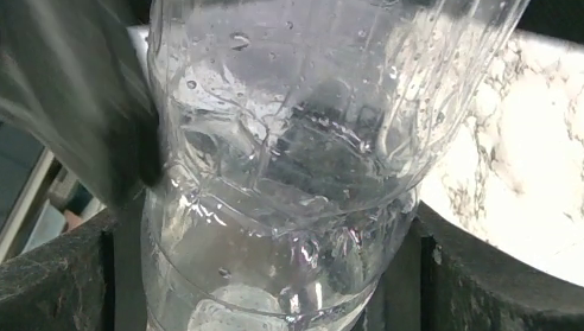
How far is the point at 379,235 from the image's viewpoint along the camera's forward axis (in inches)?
4.51

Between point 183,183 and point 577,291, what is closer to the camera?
point 577,291

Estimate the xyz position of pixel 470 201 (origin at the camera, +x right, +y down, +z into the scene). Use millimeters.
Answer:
(165, 32, 479)

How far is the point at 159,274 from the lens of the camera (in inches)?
4.66

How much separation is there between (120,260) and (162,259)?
0.040 ft

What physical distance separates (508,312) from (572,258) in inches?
14.79

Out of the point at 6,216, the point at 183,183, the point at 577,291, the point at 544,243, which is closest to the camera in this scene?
the point at 577,291

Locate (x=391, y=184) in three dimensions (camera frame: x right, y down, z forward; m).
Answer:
(0.021, 0.004, 0.109)

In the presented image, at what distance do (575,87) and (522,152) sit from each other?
2.83 inches

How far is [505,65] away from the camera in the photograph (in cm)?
51.8

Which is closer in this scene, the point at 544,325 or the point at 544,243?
the point at 544,325

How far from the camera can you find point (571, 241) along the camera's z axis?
1.276ft

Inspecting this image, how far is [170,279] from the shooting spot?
0.382 feet

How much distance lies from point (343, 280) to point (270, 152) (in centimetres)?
3.6

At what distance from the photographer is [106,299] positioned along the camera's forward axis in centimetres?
9.8

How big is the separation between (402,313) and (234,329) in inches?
1.46

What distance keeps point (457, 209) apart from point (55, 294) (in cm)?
45.3

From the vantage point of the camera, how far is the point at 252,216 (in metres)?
0.104

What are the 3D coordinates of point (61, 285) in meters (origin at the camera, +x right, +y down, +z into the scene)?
(-0.035, 0.018, 0.080)

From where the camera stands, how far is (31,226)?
2.039m

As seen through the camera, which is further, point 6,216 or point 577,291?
point 6,216

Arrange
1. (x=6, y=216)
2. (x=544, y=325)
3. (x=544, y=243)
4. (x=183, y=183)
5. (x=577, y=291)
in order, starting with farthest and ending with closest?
(x=6, y=216)
(x=544, y=243)
(x=183, y=183)
(x=577, y=291)
(x=544, y=325)

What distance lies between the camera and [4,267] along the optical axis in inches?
3.42
